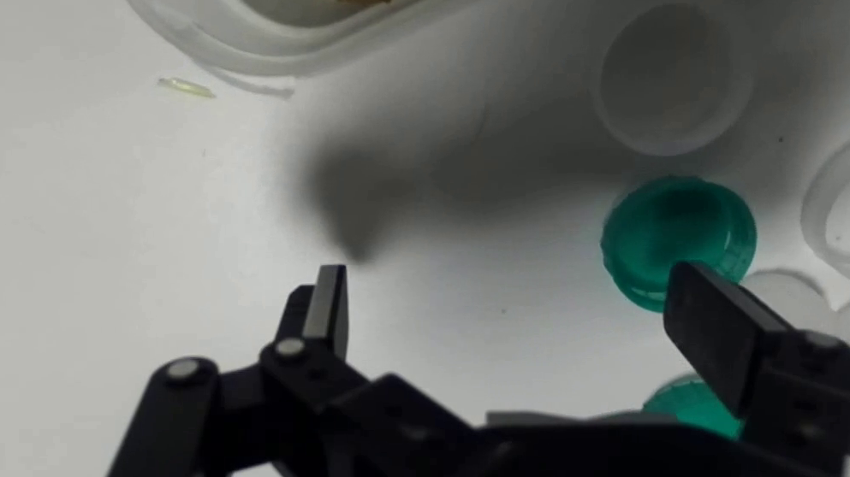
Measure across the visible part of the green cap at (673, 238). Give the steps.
Real size ≈ 4.3 cm
Opposite edges: (604, 265), (749, 209)
Size in pixels = sqrt((749 - 604)^2 + (265 - 209)^2) = 155 px
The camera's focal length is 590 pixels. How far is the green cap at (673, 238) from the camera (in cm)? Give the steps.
Depth = focal length * real size / size in pixels = 590 * 4.3 / 155 = 16.4 cm
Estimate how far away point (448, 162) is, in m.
0.166
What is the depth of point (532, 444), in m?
0.086
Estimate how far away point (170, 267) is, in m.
0.178
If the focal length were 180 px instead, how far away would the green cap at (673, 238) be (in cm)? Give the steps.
Depth = focal length * real size / size in pixels = 180 * 4.3 / 155 = 5.0 cm
